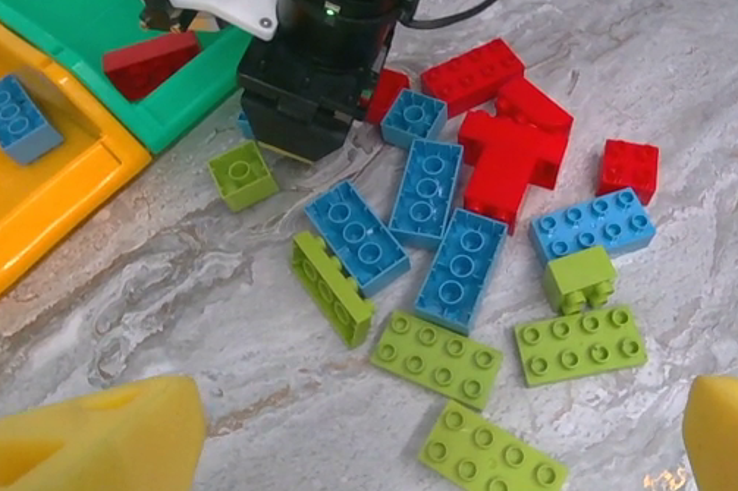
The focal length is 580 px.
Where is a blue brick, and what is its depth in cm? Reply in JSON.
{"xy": [448, 301], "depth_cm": 31.3}
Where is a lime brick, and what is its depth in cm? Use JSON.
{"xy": [584, 345], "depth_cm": 30.1}
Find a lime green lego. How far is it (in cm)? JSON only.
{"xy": [467, 449], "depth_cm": 27.0}
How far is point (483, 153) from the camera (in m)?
0.339
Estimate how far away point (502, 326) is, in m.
0.318
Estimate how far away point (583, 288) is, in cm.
29.4
